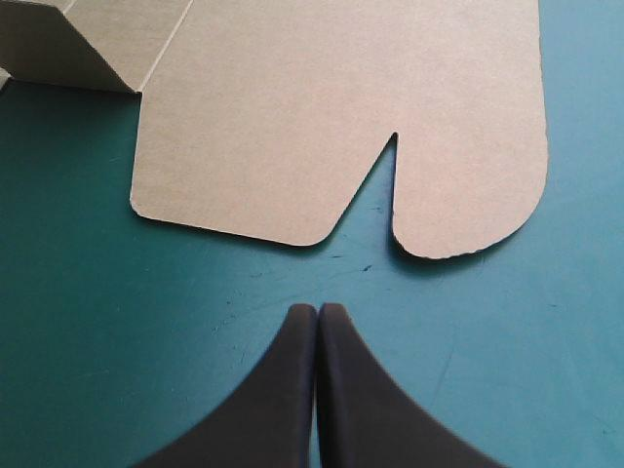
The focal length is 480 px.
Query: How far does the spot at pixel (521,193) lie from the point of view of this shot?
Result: About 11.2 in.
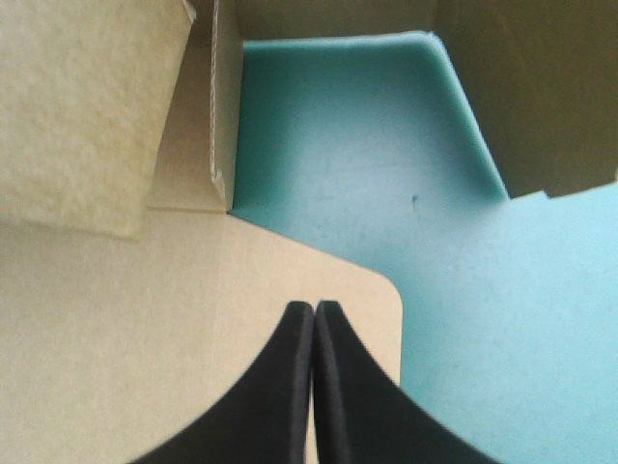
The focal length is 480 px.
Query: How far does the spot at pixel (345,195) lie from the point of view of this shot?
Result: About 10.4 in.
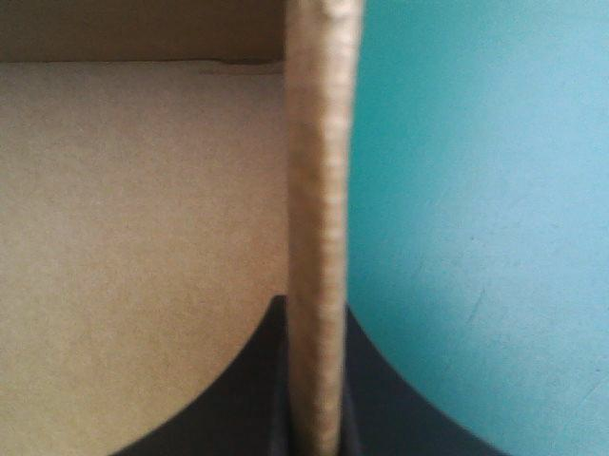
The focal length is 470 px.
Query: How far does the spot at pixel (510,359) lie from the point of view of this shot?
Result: About 12.4 in.
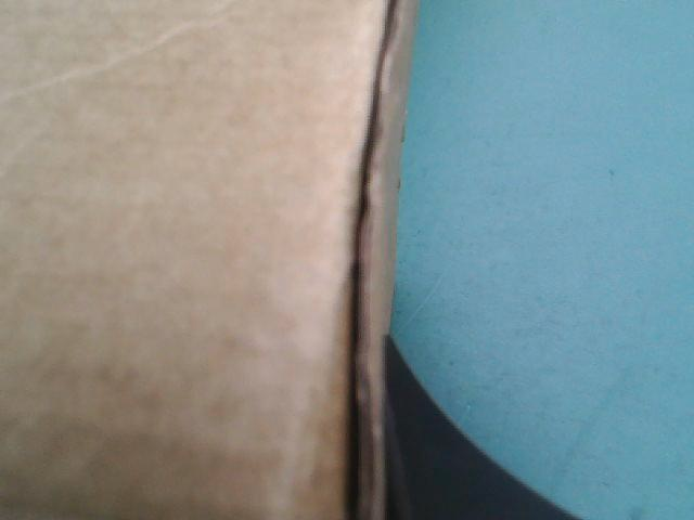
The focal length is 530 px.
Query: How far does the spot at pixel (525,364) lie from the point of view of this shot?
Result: About 8.8 in.
